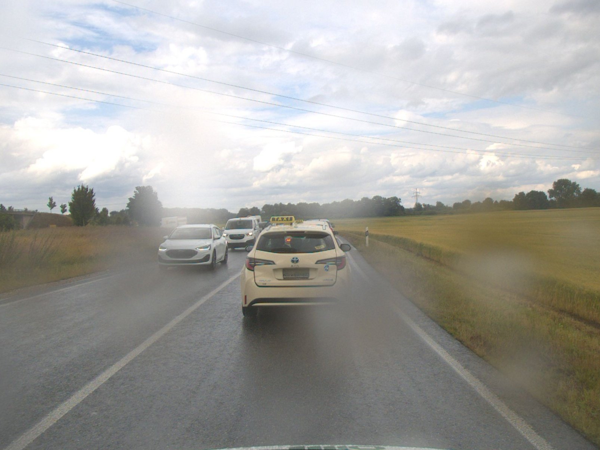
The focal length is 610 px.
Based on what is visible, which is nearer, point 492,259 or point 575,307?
point 575,307

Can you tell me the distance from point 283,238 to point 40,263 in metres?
15.2

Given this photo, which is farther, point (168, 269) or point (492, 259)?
point (492, 259)

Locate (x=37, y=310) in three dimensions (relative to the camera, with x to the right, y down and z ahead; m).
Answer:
(-4.52, 1.40, 10.46)

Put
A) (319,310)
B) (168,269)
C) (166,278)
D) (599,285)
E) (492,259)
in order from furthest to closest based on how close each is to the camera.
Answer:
(492,259) → (168,269) → (166,278) → (599,285) → (319,310)

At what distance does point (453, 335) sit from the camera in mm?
8092

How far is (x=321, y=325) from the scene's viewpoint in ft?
29.2

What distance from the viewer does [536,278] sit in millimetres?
16495

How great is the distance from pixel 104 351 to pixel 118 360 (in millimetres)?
682

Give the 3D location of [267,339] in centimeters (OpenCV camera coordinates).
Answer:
(-43, 146, 810)

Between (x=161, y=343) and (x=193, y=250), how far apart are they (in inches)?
490

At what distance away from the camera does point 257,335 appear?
27.5 feet

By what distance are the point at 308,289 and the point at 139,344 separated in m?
2.44

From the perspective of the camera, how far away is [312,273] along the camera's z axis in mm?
8821

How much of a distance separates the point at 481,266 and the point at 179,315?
14.4 m

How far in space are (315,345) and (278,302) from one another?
150 centimetres

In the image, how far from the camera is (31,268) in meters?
18.3

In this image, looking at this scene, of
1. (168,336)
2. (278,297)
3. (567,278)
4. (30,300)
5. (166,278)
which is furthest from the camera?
(166,278)

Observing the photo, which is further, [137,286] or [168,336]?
[137,286]

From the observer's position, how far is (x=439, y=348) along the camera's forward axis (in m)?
7.25

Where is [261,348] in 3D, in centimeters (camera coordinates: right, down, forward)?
(-56, 172, 880)

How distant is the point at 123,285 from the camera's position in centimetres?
1511

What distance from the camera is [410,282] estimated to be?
14.4 metres
